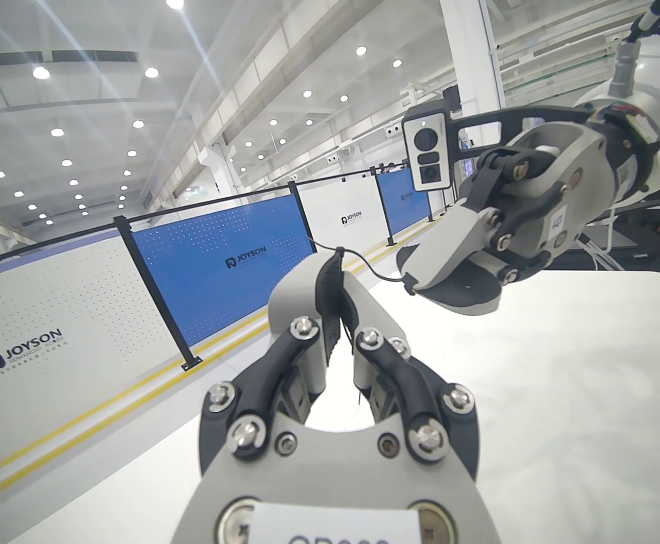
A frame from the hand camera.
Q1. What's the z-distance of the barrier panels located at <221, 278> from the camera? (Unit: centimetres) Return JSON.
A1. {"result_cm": 210.0}

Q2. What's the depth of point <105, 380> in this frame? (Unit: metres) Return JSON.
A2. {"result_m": 1.577}

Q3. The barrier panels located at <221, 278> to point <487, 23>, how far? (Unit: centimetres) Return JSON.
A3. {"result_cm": 449.4}

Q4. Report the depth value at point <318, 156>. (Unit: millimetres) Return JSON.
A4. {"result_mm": 5696}

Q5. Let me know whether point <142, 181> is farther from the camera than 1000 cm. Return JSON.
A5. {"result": false}

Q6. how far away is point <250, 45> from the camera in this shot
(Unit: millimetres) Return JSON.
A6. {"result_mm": 3657}

